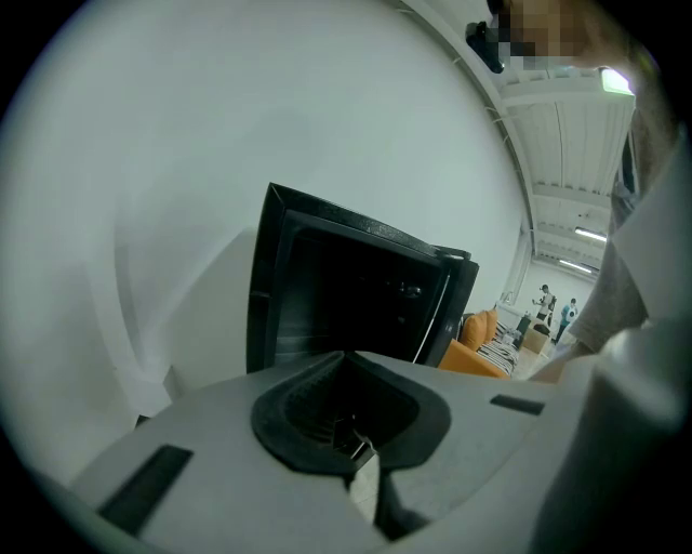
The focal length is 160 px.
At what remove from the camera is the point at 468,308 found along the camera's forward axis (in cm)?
140.8

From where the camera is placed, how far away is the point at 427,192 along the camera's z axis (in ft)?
2.51

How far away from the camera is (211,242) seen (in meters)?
0.44

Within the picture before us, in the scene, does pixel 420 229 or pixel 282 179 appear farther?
pixel 420 229

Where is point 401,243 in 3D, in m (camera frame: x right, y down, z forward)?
(0.081, -0.048, 0.232)

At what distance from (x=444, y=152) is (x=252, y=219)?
1102 mm

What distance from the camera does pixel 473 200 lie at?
1.01 m

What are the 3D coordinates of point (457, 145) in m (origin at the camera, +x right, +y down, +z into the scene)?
(0.754, -0.890, 0.802)

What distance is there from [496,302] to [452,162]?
2487 mm

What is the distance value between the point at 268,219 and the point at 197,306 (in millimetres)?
589

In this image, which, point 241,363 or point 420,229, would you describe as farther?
point 420,229

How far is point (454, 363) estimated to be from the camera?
3.226 feet

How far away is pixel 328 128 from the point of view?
471mm

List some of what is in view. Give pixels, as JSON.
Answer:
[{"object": "fridge", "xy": [346, 303]}]

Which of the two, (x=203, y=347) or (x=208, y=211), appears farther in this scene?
(x=203, y=347)

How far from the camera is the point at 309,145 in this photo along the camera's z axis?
46.8 centimetres

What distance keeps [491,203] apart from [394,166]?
134.5 centimetres

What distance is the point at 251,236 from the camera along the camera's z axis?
49.6cm
